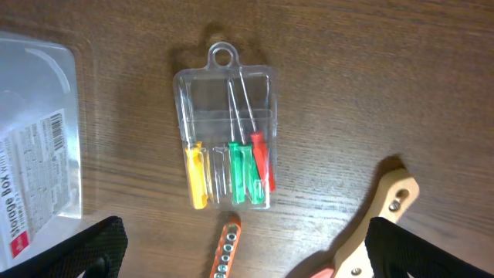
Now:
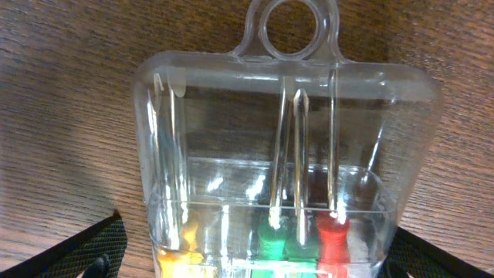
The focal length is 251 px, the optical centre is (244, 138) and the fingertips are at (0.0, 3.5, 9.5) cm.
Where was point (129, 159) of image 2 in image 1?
[169, 116]
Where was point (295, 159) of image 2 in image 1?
[234, 106]
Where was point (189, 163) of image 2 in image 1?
[194, 113]
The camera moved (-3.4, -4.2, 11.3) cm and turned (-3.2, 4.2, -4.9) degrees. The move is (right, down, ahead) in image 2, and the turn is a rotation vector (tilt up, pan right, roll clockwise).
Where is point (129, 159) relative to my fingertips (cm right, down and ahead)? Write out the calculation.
Same point in image 1: (169, 116)
Lens distortion: small
Without the rotation = (169, 116) rotated by (3.2, -4.2, 4.9) degrees = (151, 94)
Shift in y = 94 - 159 = -65 px
Pixels from centre = 94 - 138 = -44 px
Depth = (focal length * move down - pixels from centre * move ahead) / shift = (251 * (-4.2) - (-44) * 11.3) / (-65) = (-1054.2 - (-497.2)) / (-65) = -557 / (-65) = 8.6 cm
Right of the camera = (x - centre x) * depth / focal length = (129 - 244) * 8.6 / 251 = -3.9 cm
Down from the camera = (y - centre y) * depth / focal length = (159 - 138) * 8.6 / 251 = 0.7 cm
Offset = (right, down, depth) - fingertips = (-3.9, 0.7, 8.6) - (0.0, 3.5, 9.5) = (-3.9, -2.8, -0.9) cm
If I closed now, would that point be between the fingertips? no
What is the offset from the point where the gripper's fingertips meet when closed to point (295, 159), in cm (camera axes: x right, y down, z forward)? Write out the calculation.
Same point in image 1: (234, 106)
Lens distortion: small
Without the rotation = (234, 106) rotated by (3.2, -4.2, 4.9) degrees = (219, 90)
Shift in x = 219 - 295 = -76 px
Pixels from centre = 219 - 244 = -25 px
Depth = (focal length * move right - pixels from centre * move ahead) / shift = (251 * (-3.4) - (-25) * 11.3) / (-76) = (-853.4 - (-282.5)) / (-76) = -570.9 / (-76) = 7.5 cm
Right of the camera = (x - centre x) * depth / focal length = (295 - 244) * 7.5 / 251 = 1.5 cm
Down from the camera = (y - centre y) * depth / focal length = (159 - 138) * 7.5 / 251 = 0.6 cm
Offset = (right, down, depth) - fingertips = (1.5, 0.6, 7.5) - (0.0, 3.5, 9.5) = (1.5, -2.9, -2.0) cm
If I closed now, would that point be between the fingertips? no
